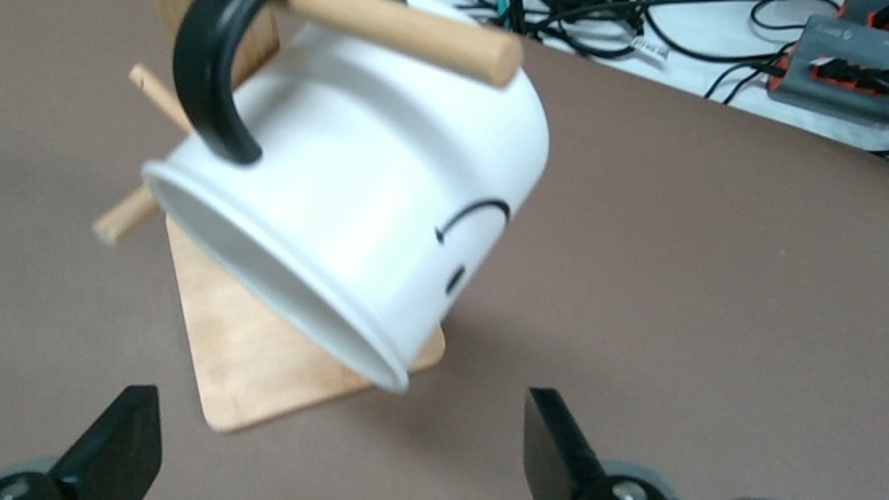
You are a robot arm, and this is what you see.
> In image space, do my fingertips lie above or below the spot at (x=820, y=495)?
above
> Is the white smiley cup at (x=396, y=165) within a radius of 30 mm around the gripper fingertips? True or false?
false
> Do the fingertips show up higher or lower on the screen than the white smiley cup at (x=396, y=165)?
lower
